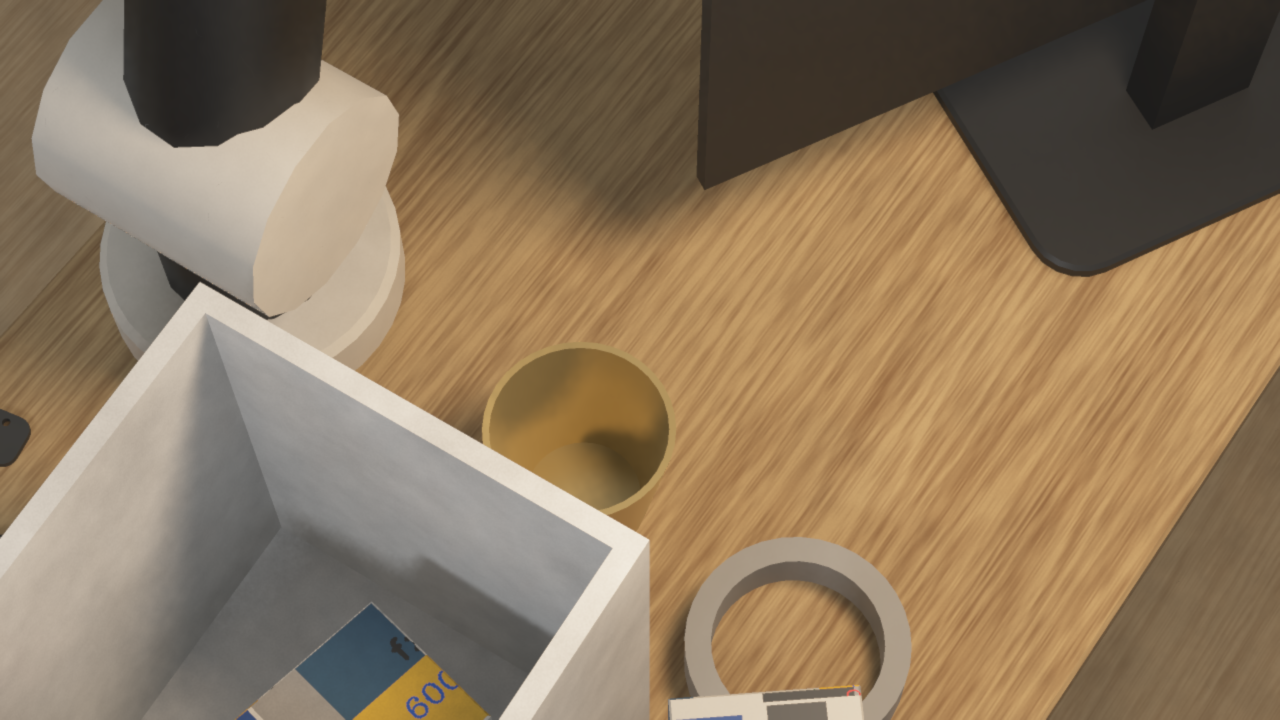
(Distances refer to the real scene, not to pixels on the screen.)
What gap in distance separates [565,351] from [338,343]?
116mm

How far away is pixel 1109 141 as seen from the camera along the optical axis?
1.222m

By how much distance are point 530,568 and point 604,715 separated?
69 millimetres

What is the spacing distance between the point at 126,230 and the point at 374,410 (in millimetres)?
210

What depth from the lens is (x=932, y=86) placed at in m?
1.137

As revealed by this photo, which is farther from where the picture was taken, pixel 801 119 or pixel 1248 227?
pixel 1248 227

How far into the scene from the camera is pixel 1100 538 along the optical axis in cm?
114.4

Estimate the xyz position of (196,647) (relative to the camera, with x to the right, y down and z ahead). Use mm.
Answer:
(-197, 128, 1120)

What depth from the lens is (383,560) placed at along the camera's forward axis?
1.094 meters

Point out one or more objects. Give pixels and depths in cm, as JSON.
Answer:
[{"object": "cup", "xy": [586, 425], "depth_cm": 114.9}]

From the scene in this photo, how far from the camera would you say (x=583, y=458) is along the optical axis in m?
1.158

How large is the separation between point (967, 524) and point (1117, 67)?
0.253 m

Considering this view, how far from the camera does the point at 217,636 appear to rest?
1.122 meters

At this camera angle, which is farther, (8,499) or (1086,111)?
(1086,111)

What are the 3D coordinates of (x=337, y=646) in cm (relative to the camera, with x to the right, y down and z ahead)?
(-12.1, 11.4, 100.5)

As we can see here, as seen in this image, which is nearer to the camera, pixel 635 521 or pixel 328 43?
pixel 635 521

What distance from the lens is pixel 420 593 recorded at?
3.624 feet

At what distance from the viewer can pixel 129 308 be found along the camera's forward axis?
1.157 m
